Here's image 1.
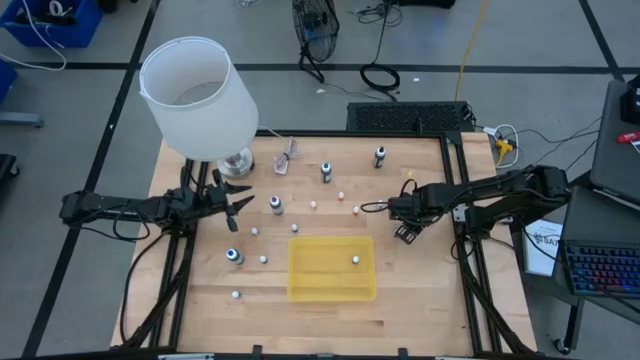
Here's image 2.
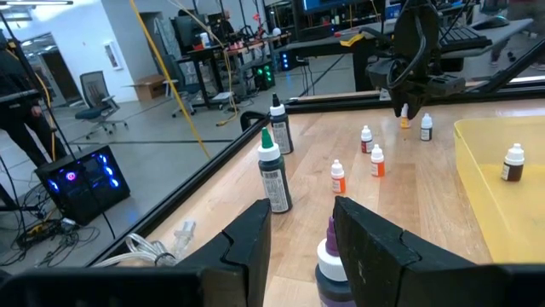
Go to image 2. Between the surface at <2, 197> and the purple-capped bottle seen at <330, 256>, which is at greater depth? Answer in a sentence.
Looking at the surface at <2, 197> and the purple-capped bottle seen at <330, 256>, the one further back is the surface at <2, 197>.
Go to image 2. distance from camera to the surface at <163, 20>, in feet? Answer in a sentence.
The camera depth at the surface at <163, 20> is 14.7 ft.
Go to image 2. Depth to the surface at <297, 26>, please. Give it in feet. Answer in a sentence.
The distance between the lens and the surface at <297, 26> is 4.0 ft.
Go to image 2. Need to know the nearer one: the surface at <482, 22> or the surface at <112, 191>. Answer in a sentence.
In the comparison between the surface at <482, 22> and the surface at <112, 191>, the closer to the camera is the surface at <482, 22>.
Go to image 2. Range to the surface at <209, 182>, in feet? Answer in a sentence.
The image puts the surface at <209, 182> at a depth of 1.7 ft.
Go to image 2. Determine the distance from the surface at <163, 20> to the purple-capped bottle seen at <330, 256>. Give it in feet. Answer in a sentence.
The real-world distance between the surface at <163, 20> and the purple-capped bottle seen at <330, 256> is approximately 17.1 ft.
